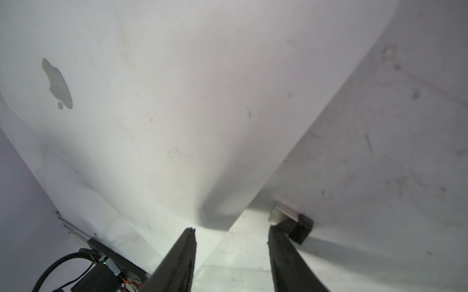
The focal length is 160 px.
Operator: What planar move lines the claw up with the wireless mouse receiver @ (x=295, y=224), no forward motion? Answer in a sentence.
Robot: 1.3 inches right and 0.6 inches up should do it.
Operator: Can you tell how far the wireless mouse receiver @ (x=295, y=224) is from the camera? Tell me briefly.
Robot: 3.4 inches.
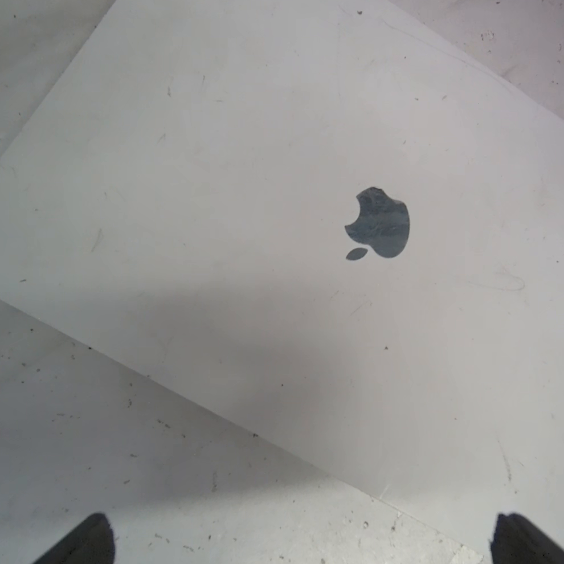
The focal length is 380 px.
Operator: What planar move lines the claw up with the laptop @ (x=305, y=307), no forward motion? Answer in a sentence.
Robot: 0.1 inches left and 0.6 inches up should do it.
Operator: Can you tell how far the laptop @ (x=305, y=307) is from the camera? Tell me briefly.
Robot: 6.7 inches.
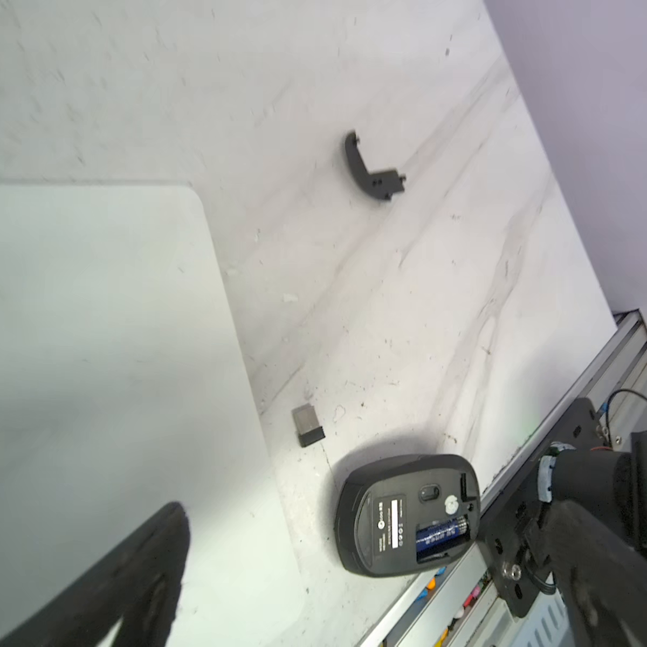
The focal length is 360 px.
Operator: What planar move lines the claw up with the laptop, no forward motion? Answer in a sentence.
Robot: 5.3 inches left and 0.3 inches up should do it.
Operator: Can you tell how far the laptop is from the camera? Tell me briefly.
Robot: 5.7 inches.
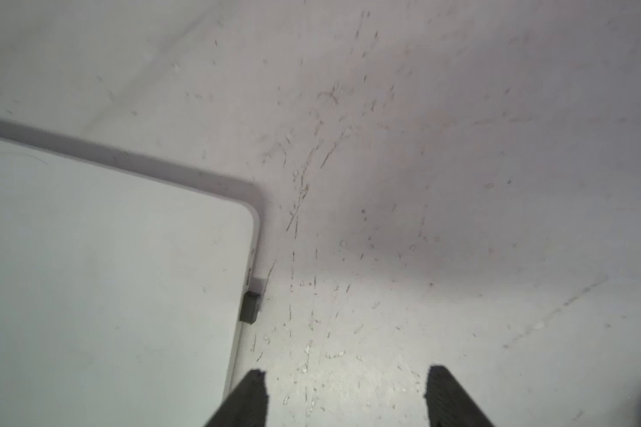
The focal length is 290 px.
Operator: Can you tell how far the wireless mouse receiver @ (x=250, y=307) is from the camera? Tell me briefly.
Robot: 5.9 inches.
